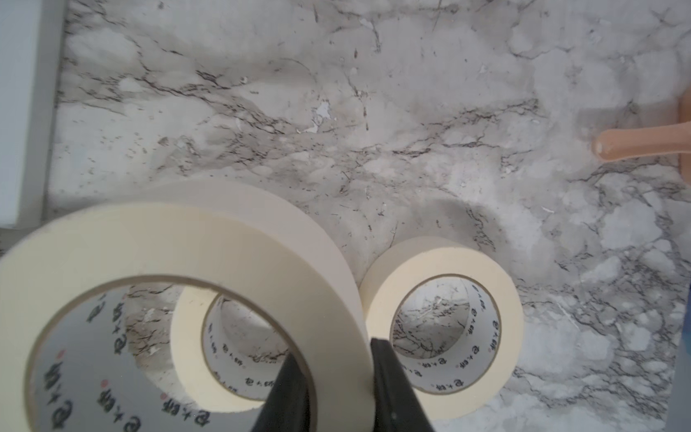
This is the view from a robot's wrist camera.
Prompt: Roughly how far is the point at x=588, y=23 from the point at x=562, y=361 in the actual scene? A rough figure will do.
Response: 261 mm.

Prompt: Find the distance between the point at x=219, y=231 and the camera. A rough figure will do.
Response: 63 mm.

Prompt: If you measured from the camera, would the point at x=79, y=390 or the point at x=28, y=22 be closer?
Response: The point at x=79, y=390.

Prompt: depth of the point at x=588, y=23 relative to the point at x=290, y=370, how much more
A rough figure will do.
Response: 146 mm.

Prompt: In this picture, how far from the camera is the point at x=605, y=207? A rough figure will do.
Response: 244 mm.

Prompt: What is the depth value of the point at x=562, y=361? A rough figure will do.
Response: 253 mm.

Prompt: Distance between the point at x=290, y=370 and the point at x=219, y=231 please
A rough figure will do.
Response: 42 mm.

